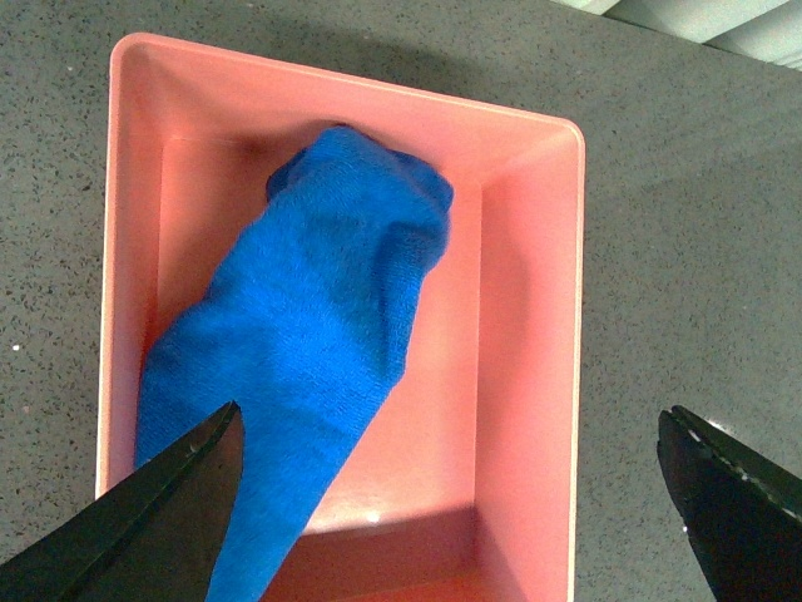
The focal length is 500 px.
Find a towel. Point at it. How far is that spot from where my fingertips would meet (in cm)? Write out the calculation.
Where the fingertips would meet: at (440, 419), depth ~ 10.0 cm
Towel: at (315, 340), depth ~ 25.5 cm
Ahead = object depth - fingertip depth = 25.5 - 10.0 = 15.5 cm
Right of the fingertips ~ -5.2 cm
Down from the fingertips ~ -0.6 cm
Total distance = sqrt(ahead**2 + right**2 + down**2) = sqrt(15.5**2 + (-5.2)**2 + (-0.6)**2) = 16.4 cm
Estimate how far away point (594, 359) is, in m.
0.425
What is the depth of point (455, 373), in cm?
37.5
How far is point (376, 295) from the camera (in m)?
0.264
